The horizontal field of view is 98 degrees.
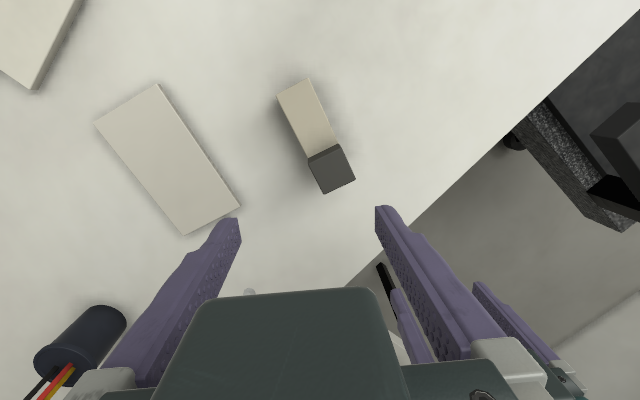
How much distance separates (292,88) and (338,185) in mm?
142

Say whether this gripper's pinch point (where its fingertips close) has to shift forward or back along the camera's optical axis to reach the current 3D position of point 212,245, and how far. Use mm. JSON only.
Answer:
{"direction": "back", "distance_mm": 36}

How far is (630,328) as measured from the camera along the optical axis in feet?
5.03

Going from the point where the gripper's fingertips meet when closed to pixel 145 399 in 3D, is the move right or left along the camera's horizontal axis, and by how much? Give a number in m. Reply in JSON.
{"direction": "left", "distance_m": 0.027}

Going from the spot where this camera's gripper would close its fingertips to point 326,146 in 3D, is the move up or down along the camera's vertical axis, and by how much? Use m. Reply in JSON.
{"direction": "up", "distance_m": 0.091}

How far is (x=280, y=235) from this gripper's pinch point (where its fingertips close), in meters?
0.35

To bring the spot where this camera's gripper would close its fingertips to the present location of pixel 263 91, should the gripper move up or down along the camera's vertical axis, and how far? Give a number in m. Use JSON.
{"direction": "up", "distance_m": 0.179}

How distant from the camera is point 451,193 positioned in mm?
1336

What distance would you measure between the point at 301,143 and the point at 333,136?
46mm

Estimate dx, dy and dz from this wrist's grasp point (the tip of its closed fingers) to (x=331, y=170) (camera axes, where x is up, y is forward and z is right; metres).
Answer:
(0.054, 0.205, 0.023)

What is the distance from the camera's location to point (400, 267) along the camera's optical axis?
0.12m

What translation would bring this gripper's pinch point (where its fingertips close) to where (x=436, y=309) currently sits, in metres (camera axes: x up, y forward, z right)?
(-0.019, -0.082, 0.044)

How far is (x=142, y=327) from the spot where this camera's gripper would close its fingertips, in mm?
98

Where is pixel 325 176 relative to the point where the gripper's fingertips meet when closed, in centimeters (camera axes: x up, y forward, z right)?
(4.6, 20.8, 1.5)

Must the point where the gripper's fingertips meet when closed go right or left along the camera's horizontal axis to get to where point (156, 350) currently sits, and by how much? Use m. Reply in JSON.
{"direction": "left", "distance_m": 0.039}

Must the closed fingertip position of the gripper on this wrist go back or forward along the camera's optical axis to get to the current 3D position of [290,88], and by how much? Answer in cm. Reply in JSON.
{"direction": "forward", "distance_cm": 19.9}

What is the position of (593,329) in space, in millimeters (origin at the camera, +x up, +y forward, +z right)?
(-768, 1650, 1621)

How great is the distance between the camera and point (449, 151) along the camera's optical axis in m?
0.47

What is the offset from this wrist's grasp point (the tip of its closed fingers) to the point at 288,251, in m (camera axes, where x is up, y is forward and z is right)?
(-0.083, 0.356, -0.052)

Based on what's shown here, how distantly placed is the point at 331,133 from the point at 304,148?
0.04 m
